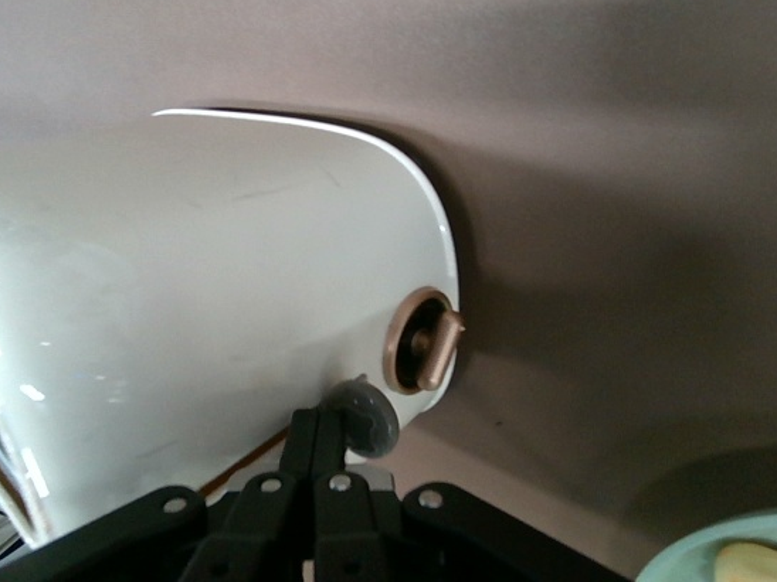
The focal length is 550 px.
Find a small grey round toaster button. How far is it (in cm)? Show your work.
Pixel: (367, 418)
Edges: (341, 383), (387, 452)
Apparent span = √((387 - 341)² + (452 - 383)²) = 83 px
True span ≈ 2.3 cm
Distance = focal length · true span / apparent span = 550 · 2.3 / 83 = 15.2 cm
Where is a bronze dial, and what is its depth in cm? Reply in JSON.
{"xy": [426, 341], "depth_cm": 19.4}
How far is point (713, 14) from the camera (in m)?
0.145
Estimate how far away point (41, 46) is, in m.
0.431
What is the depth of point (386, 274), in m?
0.182
